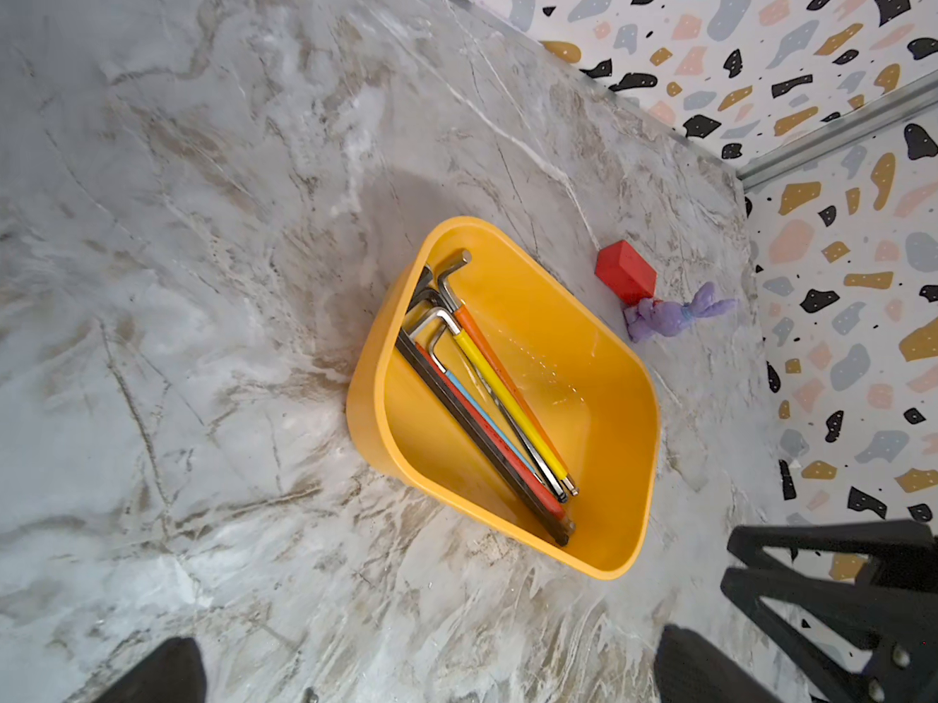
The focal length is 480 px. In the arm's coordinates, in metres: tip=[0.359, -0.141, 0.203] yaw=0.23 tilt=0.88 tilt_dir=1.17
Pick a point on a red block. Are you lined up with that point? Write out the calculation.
Red block: at (625, 269)
Going straight down, the gripper lands at: (219, 558)
Gap right in the picture ≈ 0.329 m
Gap up in the picture ≈ 0.220 m
Picture right, in the arm's axes = (cos(yaw), sin(yaw)) = (cos(0.23), sin(0.23)) = (0.974, 0.228)
Picture up, in the arm's axes = (-sin(yaw), cos(yaw)) = (-0.228, 0.974)
Move = gap right · picture right + gap up · picture up = 0.329 · (0.974, 0.228) + 0.220 · (-0.228, 0.974) = (0.270, 0.289) m
Goal = tip + move = (0.359, -0.141) + (0.270, 0.289) = (0.629, 0.148) m
Length of the move = √(0.270² + 0.289²) = 0.396 m
Lined up (within 0.02 m)? 0.396 ≥ 0.02, so no
